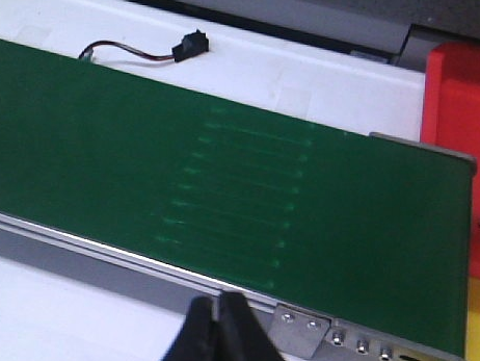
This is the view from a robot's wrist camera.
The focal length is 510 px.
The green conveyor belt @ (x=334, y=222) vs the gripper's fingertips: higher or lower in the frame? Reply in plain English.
The green conveyor belt @ (x=334, y=222) is higher in the frame.
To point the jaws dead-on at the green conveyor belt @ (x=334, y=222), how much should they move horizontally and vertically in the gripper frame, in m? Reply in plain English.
The alignment correction needed for the green conveyor belt @ (x=334, y=222) in the gripper's own frame is 0.08 m right and 0.06 m down.
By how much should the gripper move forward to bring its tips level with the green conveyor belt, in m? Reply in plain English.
The green conveyor belt lies ahead of the gripper tips, along the gripper axis, by 0.21 m.
